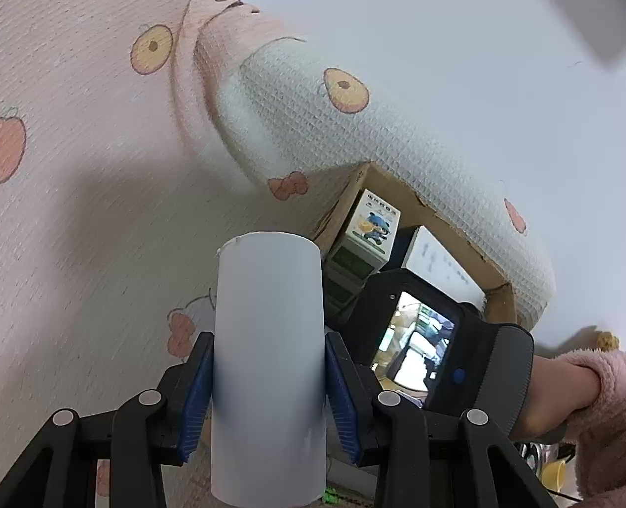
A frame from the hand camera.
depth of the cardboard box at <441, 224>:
30.5 cm.
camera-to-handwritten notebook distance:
Handwritten notebook not visible.
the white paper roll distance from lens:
9.6 cm.
